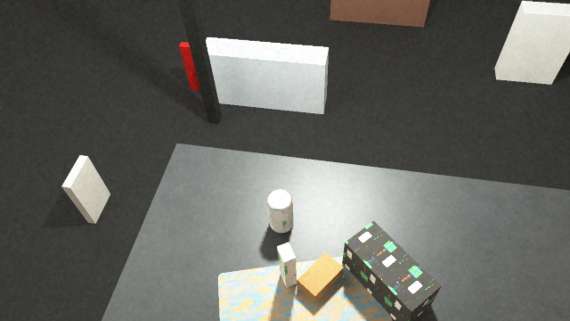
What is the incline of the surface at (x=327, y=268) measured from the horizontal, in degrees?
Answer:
Around 0 degrees
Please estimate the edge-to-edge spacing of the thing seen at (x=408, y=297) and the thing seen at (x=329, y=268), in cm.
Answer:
Around 1.9 cm
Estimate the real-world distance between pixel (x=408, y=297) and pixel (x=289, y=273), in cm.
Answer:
Around 27.6 cm
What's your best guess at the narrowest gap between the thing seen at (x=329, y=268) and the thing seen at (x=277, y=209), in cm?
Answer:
Around 12.5 cm
